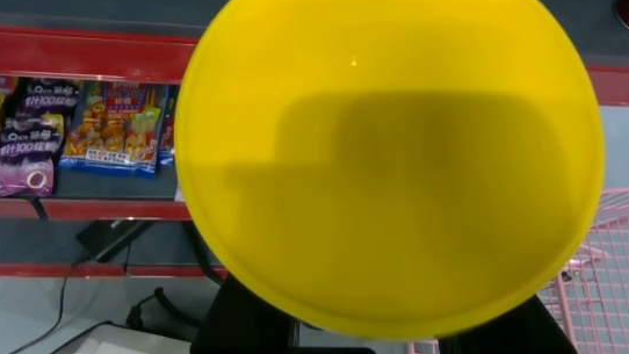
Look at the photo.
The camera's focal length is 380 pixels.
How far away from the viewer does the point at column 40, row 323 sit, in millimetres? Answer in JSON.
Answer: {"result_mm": 1082}
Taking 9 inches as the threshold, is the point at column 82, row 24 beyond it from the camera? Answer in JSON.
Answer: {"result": true}
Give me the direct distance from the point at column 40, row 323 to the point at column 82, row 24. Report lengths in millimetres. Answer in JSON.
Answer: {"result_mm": 1089}
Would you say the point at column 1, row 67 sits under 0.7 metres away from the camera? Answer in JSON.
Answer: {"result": true}
